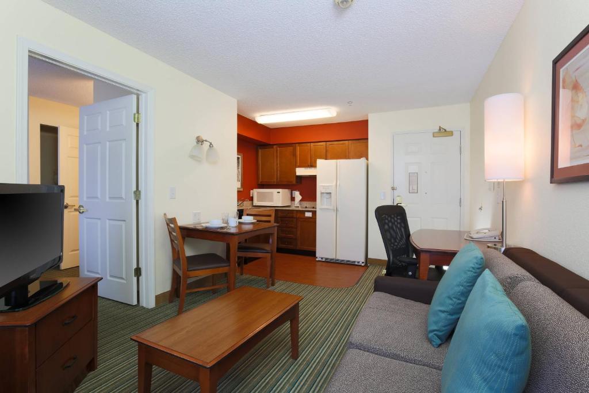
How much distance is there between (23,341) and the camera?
1.24 meters

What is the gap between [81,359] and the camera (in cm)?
172

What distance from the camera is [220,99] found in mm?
3756

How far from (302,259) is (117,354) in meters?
3.32

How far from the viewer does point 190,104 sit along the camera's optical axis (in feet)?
10.8

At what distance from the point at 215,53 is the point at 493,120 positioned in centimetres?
234

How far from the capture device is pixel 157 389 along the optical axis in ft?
5.52

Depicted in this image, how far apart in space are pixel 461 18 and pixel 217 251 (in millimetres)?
3382

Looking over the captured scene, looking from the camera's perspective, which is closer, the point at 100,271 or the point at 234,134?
the point at 100,271

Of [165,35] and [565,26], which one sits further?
[165,35]

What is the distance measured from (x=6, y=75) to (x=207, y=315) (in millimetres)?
1937

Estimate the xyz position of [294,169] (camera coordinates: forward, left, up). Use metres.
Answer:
(5.63, 0.01, 0.52)

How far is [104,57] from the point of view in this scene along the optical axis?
2430 mm

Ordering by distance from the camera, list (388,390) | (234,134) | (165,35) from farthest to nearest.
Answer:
(234,134) → (165,35) → (388,390)

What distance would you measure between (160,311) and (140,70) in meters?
2.25

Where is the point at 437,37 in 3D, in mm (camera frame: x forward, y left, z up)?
(2422, -1172, 1302)

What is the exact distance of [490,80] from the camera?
2.89 m

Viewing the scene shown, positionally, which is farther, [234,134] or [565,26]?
[234,134]

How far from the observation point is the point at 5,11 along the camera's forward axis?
6.00 feet

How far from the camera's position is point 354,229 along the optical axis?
4641 mm

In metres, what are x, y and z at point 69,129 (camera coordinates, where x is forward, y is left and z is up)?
(4.15, 3.16, 0.95)

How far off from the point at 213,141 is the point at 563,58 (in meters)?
3.18

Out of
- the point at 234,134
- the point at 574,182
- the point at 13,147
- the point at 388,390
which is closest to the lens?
the point at 388,390
